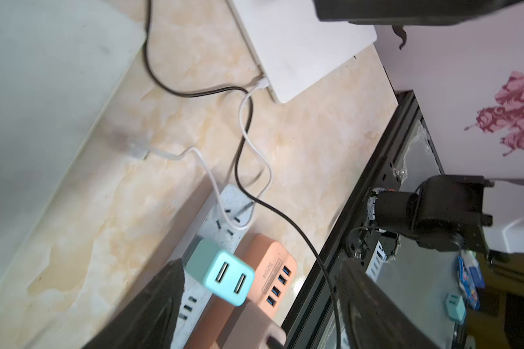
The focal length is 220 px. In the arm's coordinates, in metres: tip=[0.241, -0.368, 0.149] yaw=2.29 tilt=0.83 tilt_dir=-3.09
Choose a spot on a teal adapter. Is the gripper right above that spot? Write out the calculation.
Teal adapter: pixel (219, 276)
Where the gripper would land: (175, 227)
Offset right in the image ≈ 0.014 m
Offset up in the image ≈ -0.024 m
Image right, in the arm's axes = (cos(yaw), sin(yaw)) = (cos(2.29), sin(2.29)) = (-0.659, 0.752)
Image up, in the arm's axes = (-sin(yaw), cos(yaw)) = (-0.752, -0.659)
Move = offset right · image right + offset up · image up = 0.014 · (-0.659, 0.752) + (-0.024) · (-0.752, -0.659) = (0.009, 0.026) m
Target = tip + move = (0.241, -0.368) + (0.009, 0.026) = (0.250, -0.342) m
Length of the move = √(0.009² + 0.026²) = 0.028 m
Lined up (within 0.02 m)? 0.028 ≥ 0.02, so no
